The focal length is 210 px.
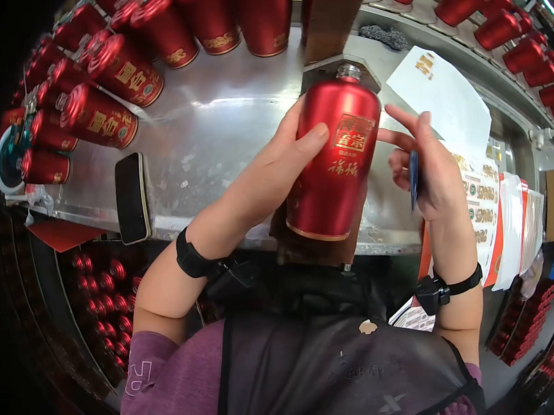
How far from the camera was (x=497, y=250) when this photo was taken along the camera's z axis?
0.282 m

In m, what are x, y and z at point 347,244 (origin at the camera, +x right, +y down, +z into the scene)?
(0.089, 0.047, 0.258)

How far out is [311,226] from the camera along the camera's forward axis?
0.739 feet

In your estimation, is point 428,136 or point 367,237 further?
point 367,237

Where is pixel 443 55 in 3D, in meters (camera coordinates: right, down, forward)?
(0.375, -0.379, 0.291)

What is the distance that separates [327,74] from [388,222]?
232mm

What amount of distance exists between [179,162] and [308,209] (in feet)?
0.769

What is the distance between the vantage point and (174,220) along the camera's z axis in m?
0.316

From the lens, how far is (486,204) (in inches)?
10.90

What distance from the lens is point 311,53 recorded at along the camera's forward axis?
18.8 centimetres

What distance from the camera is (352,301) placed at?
0.292m

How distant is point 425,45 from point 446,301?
1.721 ft

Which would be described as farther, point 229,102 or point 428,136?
point 229,102

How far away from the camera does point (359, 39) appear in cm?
30.4

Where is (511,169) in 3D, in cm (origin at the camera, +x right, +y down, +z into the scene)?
(69.9, -12.4, 33.7)

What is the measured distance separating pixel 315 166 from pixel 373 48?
331 millimetres

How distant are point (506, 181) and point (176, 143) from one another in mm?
709

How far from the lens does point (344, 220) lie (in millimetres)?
222

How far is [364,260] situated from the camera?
1.372 ft

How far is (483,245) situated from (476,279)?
19.9cm
